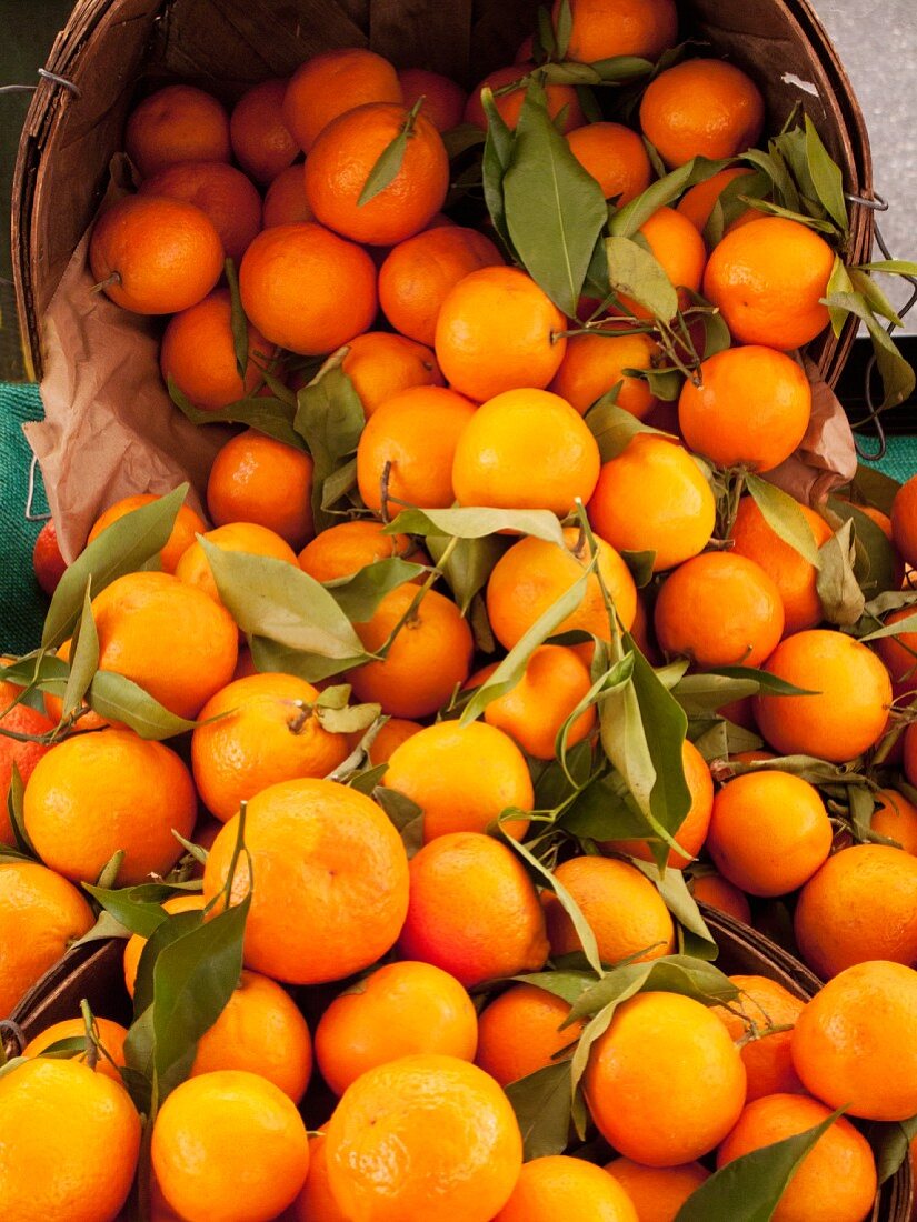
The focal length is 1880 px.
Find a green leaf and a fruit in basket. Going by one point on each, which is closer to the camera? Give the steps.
Green leaf: pixel (551, 204), depth ≈ 77.5 cm
Fruit in basket: pixel (315, 880), depth ≈ 57.8 cm
Depths: 57.8 < 77.5
Closer: fruit in basket
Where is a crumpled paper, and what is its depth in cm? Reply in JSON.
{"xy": [108, 412], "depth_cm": 81.6}
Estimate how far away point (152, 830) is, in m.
0.656
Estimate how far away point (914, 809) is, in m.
0.776
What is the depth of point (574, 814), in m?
0.667
